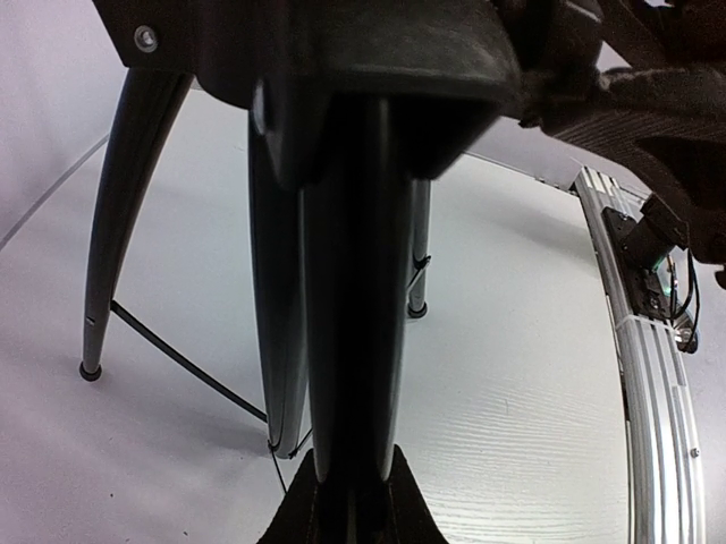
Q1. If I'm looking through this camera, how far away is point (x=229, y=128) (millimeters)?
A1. approximately 501 mm

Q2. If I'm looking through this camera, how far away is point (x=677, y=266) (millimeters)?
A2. approximately 467 mm

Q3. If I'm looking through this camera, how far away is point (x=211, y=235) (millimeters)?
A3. approximately 374 mm

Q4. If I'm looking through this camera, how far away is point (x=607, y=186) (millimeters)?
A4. approximately 554 mm

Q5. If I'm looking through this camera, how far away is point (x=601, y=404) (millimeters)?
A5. approximately 316 mm

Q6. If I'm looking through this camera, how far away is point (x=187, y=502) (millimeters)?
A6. approximately 218 mm

